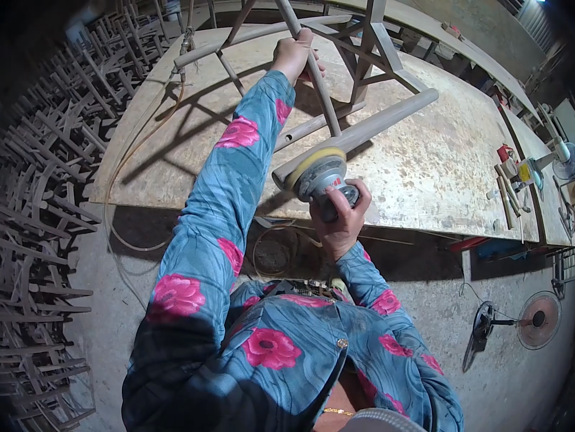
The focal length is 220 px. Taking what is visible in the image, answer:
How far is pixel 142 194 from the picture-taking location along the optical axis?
60.5 cm

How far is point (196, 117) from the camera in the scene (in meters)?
0.713

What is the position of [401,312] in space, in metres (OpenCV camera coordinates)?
(0.204, 0.170, 0.331)

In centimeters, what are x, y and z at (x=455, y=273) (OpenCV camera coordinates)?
(132.7, 44.5, 133.3)

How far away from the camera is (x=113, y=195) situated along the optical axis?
0.595m

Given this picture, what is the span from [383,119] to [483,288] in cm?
191.1

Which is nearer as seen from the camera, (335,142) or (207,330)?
(207,330)

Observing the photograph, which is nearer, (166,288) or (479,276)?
(166,288)

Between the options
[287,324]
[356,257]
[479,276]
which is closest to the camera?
[287,324]

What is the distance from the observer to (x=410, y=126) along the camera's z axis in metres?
0.769

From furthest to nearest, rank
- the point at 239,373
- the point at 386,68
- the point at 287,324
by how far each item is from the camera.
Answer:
1. the point at 386,68
2. the point at 287,324
3. the point at 239,373

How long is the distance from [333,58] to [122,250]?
1740 millimetres

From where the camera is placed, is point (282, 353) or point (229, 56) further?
point (229, 56)

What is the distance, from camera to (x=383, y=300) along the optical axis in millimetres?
344

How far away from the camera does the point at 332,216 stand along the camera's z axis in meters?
0.328

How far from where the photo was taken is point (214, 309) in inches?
6.91

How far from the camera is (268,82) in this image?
0.836ft

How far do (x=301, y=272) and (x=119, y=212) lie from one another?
1354 millimetres

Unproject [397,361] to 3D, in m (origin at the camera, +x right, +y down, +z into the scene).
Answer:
(0.128, 0.167, 0.192)

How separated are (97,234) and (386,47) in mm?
1985

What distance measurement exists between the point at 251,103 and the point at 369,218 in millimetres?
507

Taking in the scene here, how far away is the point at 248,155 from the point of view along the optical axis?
244mm

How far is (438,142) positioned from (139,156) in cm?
119.5
